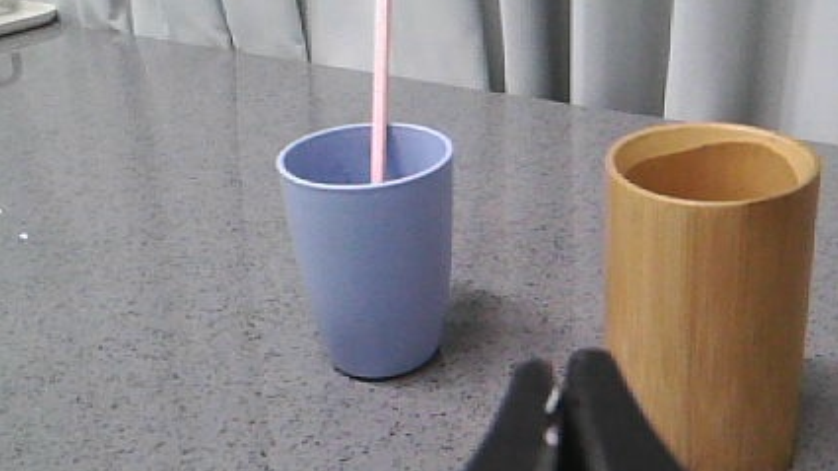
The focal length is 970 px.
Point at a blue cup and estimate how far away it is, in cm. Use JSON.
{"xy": [369, 241], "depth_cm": 41.3}
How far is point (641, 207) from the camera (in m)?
0.337
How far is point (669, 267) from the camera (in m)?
0.338
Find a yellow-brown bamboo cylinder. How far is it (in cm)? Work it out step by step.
Location: (675, 310)
Endpoints: (606, 313), (807, 313)
Size in pixels = 807 - 606 = 201 px
Real size ~ 7.5 cm
Depth = focal length * real size / size in pixels = 970 * 7.5 / 201 = 36.2 cm
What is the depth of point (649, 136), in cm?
39.2
